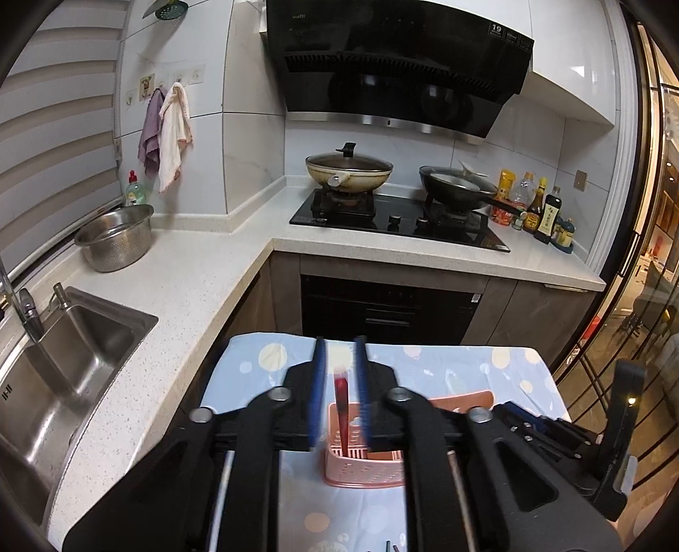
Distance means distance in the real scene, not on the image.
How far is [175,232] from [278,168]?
563 millimetres

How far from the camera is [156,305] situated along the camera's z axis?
0.431 metres

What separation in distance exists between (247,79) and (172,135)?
29.2cm

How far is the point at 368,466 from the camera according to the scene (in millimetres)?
192

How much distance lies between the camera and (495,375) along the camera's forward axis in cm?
42.0

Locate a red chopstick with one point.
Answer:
(342, 408)

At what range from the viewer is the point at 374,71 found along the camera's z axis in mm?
743

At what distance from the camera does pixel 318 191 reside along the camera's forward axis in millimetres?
893

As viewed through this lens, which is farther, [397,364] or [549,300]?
[549,300]

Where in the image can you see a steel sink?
[64,353]

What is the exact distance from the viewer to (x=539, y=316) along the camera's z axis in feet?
2.576

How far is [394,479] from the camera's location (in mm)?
239

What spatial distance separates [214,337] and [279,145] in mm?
935

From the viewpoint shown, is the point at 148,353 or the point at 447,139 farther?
the point at 447,139

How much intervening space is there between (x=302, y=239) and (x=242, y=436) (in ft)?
2.215

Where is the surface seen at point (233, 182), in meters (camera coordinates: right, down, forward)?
(-0.318, -0.276, 0.697)

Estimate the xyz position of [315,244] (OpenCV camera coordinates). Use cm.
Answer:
(-6.9, -8.5, 71.2)

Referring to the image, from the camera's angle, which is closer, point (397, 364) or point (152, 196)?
point (397, 364)

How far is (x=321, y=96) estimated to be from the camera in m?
0.878
